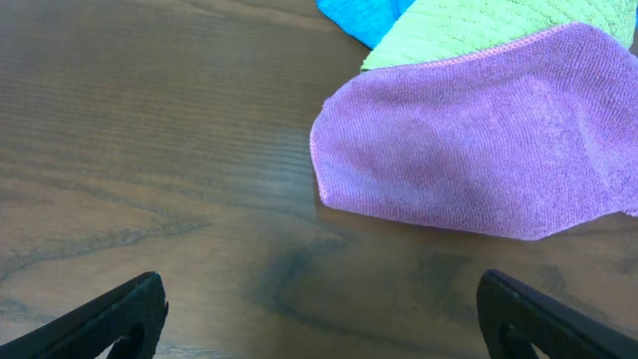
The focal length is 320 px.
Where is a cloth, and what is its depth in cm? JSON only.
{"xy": [477, 143], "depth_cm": 19.4}
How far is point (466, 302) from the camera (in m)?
0.181
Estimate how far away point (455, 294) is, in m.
0.182
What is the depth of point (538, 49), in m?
0.177
